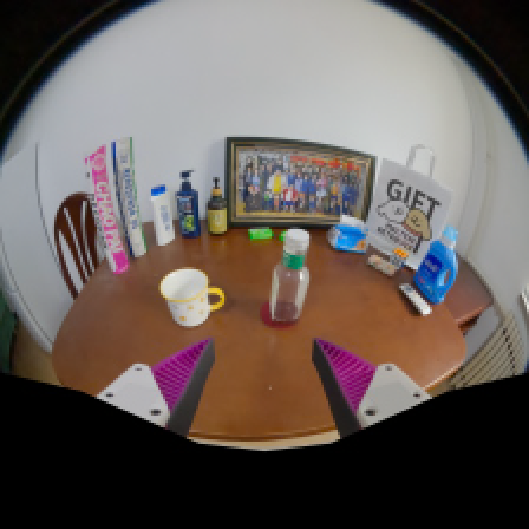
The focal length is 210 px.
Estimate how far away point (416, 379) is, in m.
0.292
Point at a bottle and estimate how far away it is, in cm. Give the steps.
Position in the image: (289, 277)
Endpoints: (272, 276), (308, 276)
Size in the image = 308 - 272 = 36 px
True size ≈ 6.1 cm
Distance = focal length · true size / size in the image = 210 · 6.1 / 36 = 35.6 cm
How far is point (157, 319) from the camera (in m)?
0.402
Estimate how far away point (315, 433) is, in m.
0.248
